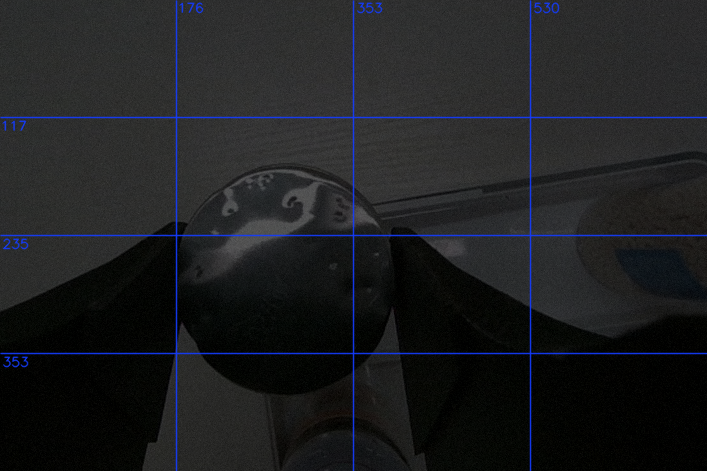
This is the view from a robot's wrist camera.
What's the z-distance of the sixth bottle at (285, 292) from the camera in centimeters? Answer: 12.3 cm
